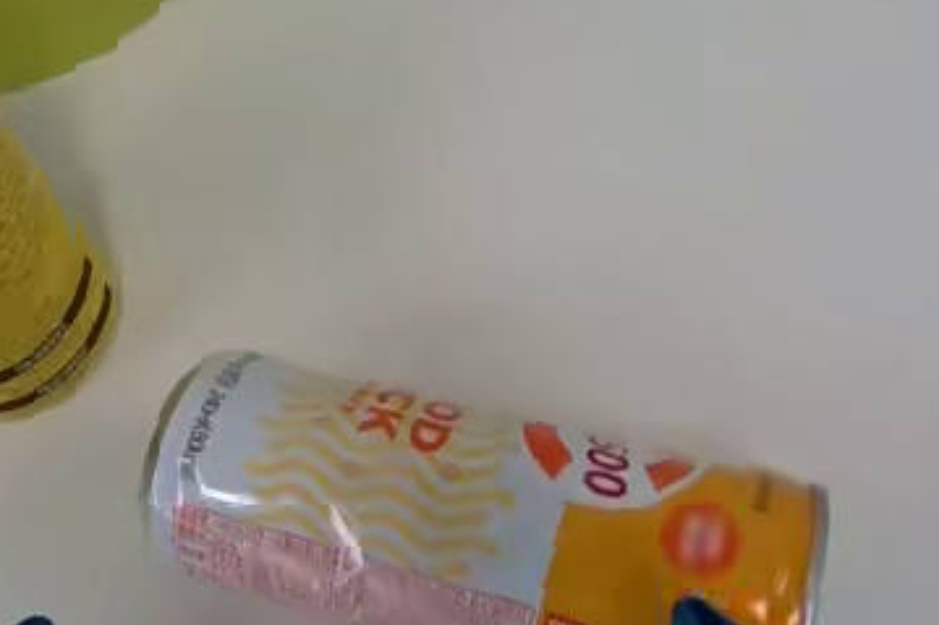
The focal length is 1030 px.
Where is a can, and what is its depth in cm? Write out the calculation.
Position in the image: (545, 555)
Opposite edges: (148, 462), (813, 616)
Size in the image = √((813 − 148)² + (616 − 462)²) = 683 px
Actual size ≈ 13.1 cm
Distance from the camera = focal length × actual size / size in the image = 1030 × 13.1 / 683 = 19.8 cm
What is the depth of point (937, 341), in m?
0.244
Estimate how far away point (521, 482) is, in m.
0.196
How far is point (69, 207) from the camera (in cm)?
32.2
